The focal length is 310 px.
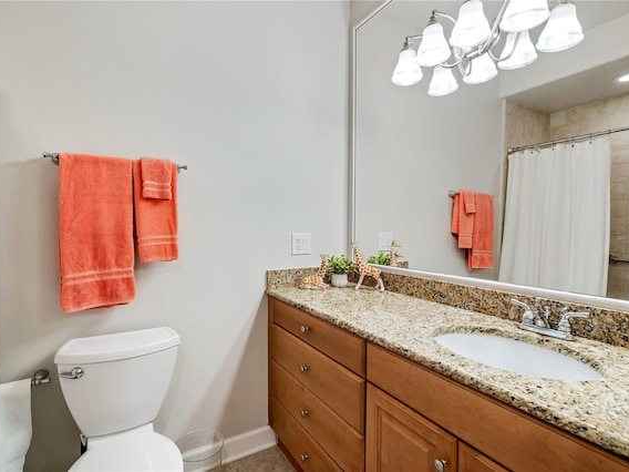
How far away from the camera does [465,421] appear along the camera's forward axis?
0.75 meters

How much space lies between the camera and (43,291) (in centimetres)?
122

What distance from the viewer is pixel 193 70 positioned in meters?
1.50

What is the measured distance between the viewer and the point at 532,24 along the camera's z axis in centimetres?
112

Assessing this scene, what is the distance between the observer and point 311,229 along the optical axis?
1.86 metres

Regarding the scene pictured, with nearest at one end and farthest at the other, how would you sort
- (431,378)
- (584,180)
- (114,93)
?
1. (431,378)
2. (584,180)
3. (114,93)

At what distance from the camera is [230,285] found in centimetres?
162

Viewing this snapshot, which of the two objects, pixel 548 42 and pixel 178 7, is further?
pixel 178 7

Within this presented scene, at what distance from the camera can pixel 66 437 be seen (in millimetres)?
1273

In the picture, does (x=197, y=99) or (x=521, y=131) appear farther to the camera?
(x=197, y=99)

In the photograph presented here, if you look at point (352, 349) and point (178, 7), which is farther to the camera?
point (178, 7)

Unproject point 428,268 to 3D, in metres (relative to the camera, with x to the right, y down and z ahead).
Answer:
(0.56, 0.16, 1.57)

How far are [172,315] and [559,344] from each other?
4.88 ft

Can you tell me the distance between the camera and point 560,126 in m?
1.11

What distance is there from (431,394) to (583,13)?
50.4 inches

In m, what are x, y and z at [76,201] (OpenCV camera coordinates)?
(-0.93, -0.14, 1.19)

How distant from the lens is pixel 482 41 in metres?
1.27

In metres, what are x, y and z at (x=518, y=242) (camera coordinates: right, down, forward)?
(0.77, 0.02, 1.22)

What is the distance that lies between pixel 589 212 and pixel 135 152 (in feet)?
5.74

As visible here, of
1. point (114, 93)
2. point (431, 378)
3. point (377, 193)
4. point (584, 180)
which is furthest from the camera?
point (377, 193)

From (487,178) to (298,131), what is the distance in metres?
1.00

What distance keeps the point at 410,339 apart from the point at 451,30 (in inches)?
53.8

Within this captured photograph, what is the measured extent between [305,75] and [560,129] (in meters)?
1.26
